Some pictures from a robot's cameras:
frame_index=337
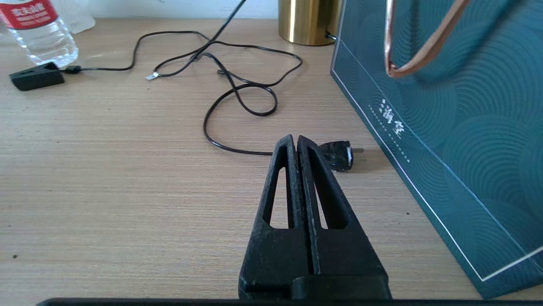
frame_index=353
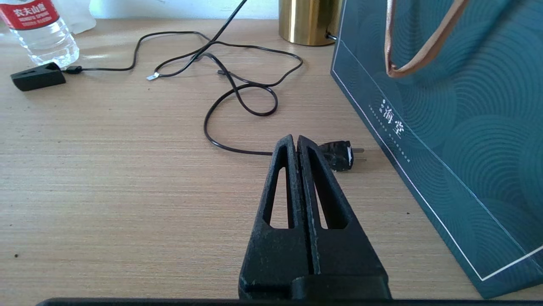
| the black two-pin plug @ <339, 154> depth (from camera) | 28.2 centimetres |
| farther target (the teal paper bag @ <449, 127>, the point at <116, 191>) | The point at <116, 191> |
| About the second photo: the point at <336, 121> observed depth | 34.7 centimetres |
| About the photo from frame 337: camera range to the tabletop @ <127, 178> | 28.5 centimetres |
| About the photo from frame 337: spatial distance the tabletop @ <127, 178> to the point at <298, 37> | 35.1 centimetres |
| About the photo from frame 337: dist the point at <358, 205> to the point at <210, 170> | 15.6 centimetres |
